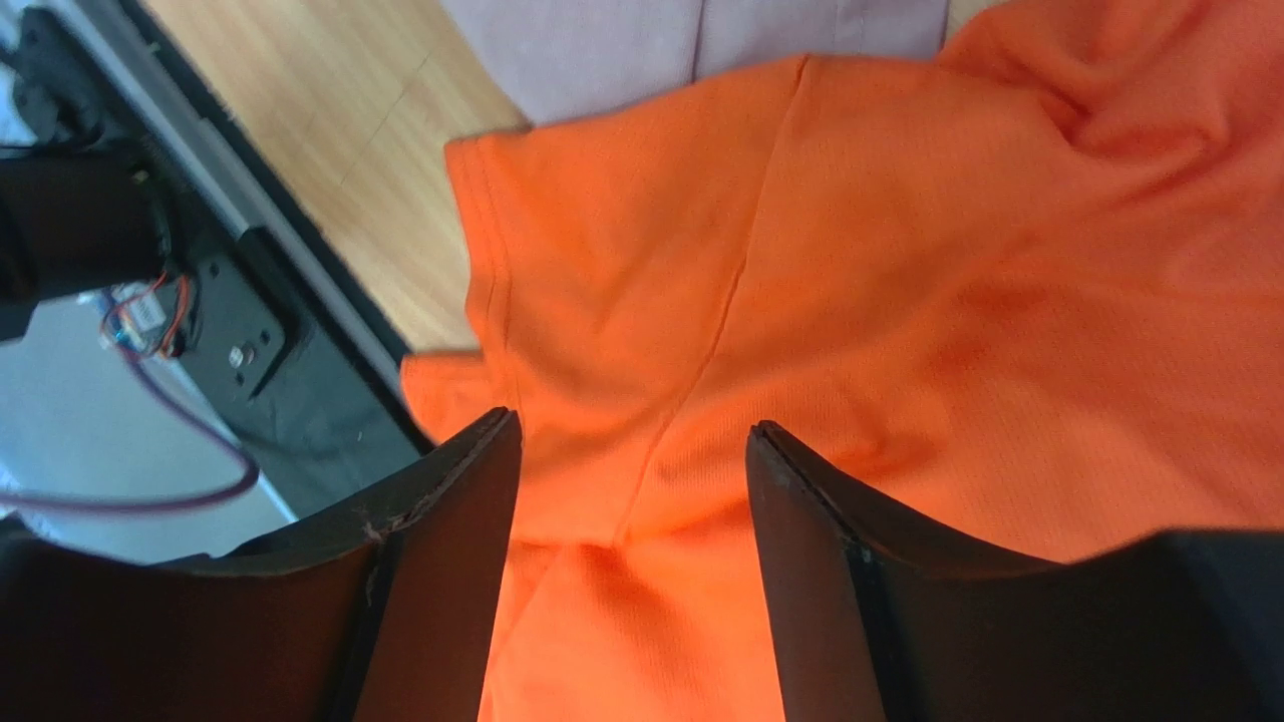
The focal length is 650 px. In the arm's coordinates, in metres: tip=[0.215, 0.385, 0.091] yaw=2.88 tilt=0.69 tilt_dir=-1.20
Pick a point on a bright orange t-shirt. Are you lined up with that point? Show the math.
Bright orange t-shirt: pixel (934, 257)
Spot straight below the gripper: (705, 366)
Gap right in the image ≈ 0.057 m
Gap up in the image ≈ 0.038 m
Image right, in the arm's axes = (cos(yaw), sin(yaw)) = (cos(2.88), sin(2.88)) = (-0.966, 0.259)
Image up, in the arm's axes = (-sin(yaw), cos(yaw)) = (-0.259, -0.966)
Move = gap right × image right + gap up × image up = 0.057 × (-0.966, 0.259) + 0.038 × (-0.259, -0.966) = (-0.065, -0.022) m
New position = tip + move = (0.215, 0.385) + (-0.065, -0.022) = (0.150, 0.363) m
Distance to move = √((-0.065)² + (-0.022)²) = 0.069 m
Lined up (within 0.02 m)? 0.069 ≥ 0.02, so no
